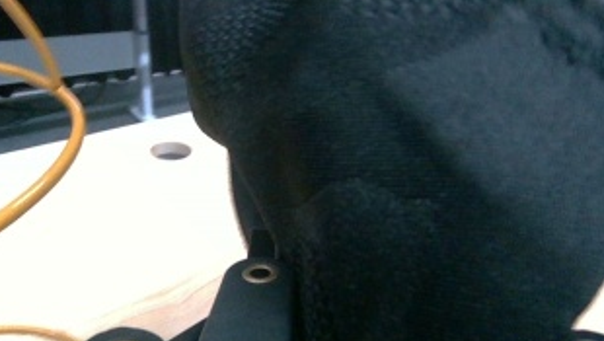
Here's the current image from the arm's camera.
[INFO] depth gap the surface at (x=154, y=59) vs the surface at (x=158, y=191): 1762 millimetres
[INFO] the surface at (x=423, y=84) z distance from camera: 64 millimetres
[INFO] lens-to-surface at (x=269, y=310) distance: 67 millimetres
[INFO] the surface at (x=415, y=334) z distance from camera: 62 millimetres
